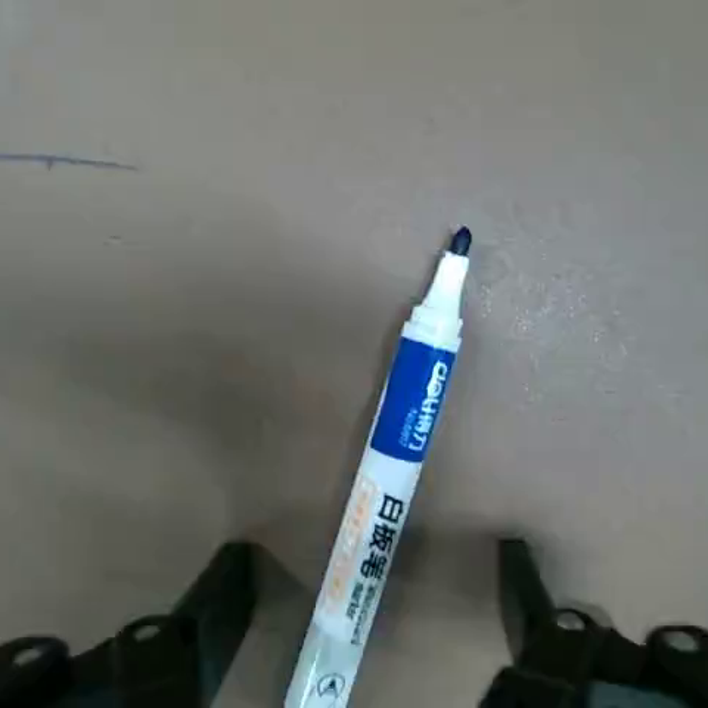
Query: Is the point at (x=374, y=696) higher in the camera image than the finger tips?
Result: no
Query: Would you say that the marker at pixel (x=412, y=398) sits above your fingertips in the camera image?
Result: yes
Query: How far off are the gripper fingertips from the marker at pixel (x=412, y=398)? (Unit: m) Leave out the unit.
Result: 0.049
